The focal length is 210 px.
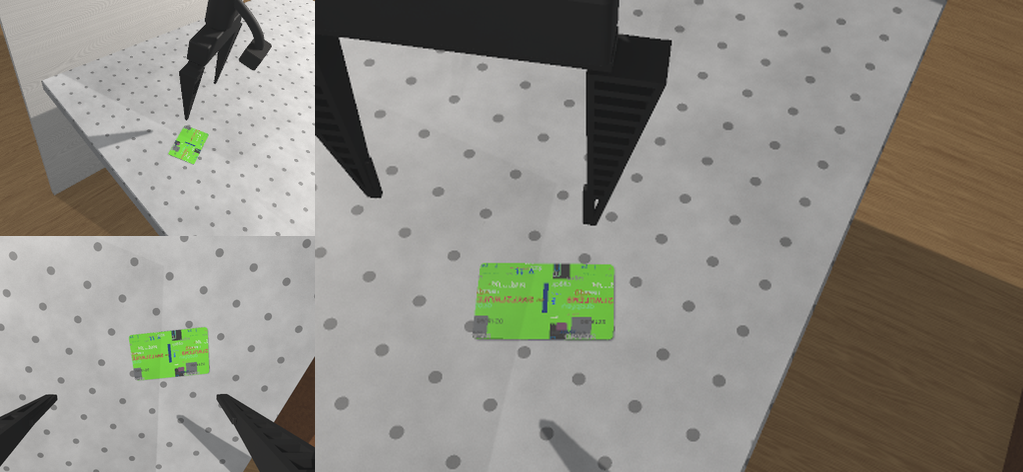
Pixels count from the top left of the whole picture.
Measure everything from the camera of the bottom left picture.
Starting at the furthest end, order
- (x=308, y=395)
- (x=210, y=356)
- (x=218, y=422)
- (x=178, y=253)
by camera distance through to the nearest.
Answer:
1. (x=308, y=395)
2. (x=218, y=422)
3. (x=210, y=356)
4. (x=178, y=253)

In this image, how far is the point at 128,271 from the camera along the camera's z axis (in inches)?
8.23

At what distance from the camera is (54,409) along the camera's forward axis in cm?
25.3

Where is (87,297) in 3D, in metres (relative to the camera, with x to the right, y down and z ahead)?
(-0.073, -0.059, 0.216)

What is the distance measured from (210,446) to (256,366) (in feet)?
0.39

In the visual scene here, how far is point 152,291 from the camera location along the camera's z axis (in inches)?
8.45

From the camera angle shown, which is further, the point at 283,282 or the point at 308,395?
the point at 308,395

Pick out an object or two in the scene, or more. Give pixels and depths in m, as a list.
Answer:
- card (170, 353): 0.232 m

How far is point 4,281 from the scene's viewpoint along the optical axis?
21.2cm

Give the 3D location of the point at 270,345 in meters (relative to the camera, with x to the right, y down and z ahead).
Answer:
(0.125, -0.009, 0.231)

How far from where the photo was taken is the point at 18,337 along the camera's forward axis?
0.23 m

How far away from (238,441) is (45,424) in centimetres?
24.5

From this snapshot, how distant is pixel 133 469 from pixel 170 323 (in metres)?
0.20

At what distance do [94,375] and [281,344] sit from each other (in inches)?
8.43

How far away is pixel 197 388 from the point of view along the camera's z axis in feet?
0.81

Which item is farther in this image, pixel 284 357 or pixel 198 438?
pixel 198 438

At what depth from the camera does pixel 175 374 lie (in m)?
0.24

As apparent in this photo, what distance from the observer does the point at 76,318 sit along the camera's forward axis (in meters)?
0.22
